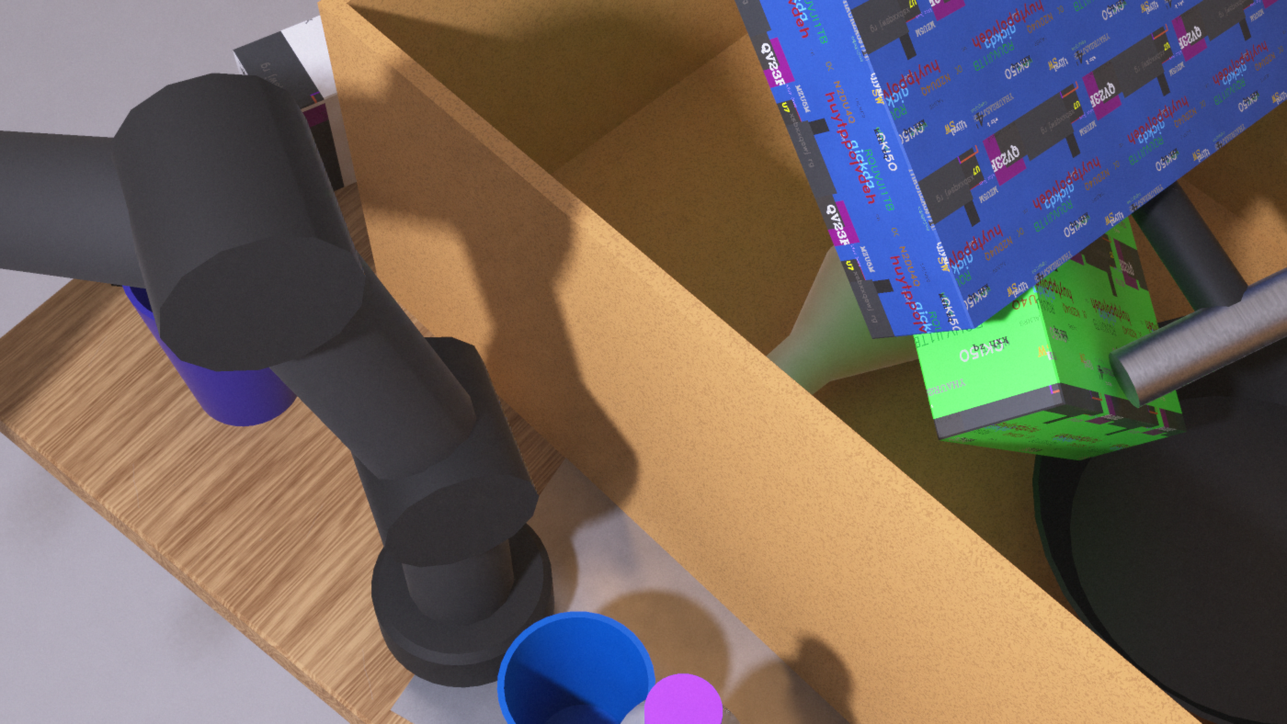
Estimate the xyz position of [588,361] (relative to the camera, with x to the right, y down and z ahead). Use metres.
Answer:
(-0.026, 0.000, 0.796)

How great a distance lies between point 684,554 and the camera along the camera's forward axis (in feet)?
2.805

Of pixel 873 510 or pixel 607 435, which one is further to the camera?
pixel 607 435

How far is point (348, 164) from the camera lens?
99.2 cm

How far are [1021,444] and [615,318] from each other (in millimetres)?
193

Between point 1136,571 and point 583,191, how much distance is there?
14.87 inches

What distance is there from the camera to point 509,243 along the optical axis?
78.2 centimetres

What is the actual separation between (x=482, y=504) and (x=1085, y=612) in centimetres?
30.4

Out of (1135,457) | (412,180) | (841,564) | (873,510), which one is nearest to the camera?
(873,510)

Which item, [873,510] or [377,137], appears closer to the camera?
[873,510]

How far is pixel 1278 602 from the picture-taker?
0.851 meters

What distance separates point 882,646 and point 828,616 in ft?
0.112

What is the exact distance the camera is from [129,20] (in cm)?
226.9

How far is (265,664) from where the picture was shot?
69.49 inches

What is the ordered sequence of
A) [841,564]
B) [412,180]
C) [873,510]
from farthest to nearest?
1. [412,180]
2. [841,564]
3. [873,510]

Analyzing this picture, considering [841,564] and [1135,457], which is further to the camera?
[1135,457]

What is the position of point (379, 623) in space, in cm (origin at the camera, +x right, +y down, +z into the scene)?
(-12.8, 12.7, 82.5)

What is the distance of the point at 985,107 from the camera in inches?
26.72

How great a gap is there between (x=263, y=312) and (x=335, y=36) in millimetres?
280

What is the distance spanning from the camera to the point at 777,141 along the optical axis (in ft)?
3.348

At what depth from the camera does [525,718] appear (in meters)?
0.788

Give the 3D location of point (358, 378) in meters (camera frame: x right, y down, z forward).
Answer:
(-0.103, 0.006, 0.617)

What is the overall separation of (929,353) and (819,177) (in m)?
0.089
